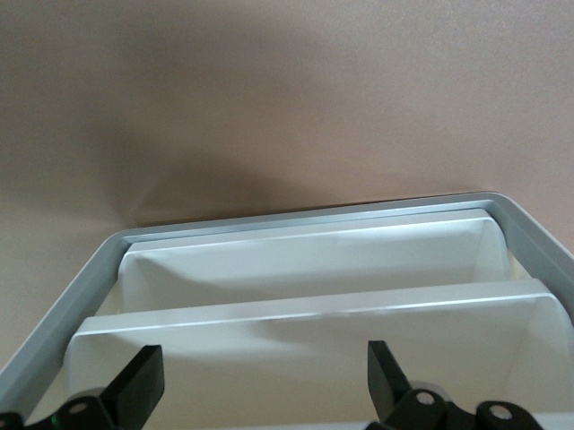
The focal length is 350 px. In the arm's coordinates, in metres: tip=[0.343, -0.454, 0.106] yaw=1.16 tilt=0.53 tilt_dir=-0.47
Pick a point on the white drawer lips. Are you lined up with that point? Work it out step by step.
White drawer lips: pixel (313, 313)
Where the gripper would land: (270, 327)
Error right in the picture ≈ 0.022 m
Error up in the picture ≈ 0.007 m
Picture right, in the arm's axes = (cos(yaw), sin(yaw)) = (cos(1.16), sin(1.16)) = (0.399, 0.917)
Picture up, in the arm's axes = (-sin(yaw), cos(yaw)) = (-0.917, 0.399)
Move = error right × picture right + error up × picture up = 0.022 × (0.399, 0.917) + 0.007 × (-0.917, 0.399) = (0.002, 0.023) m
New position = tip + move = (0.343, -0.454) + (0.002, 0.023) = (0.345, -0.431) m
Distance to move = √(0.002² + 0.023²) = 0.023 m
Lined up (within 0.02 m)? 0.023 ≥ 0.02, so no
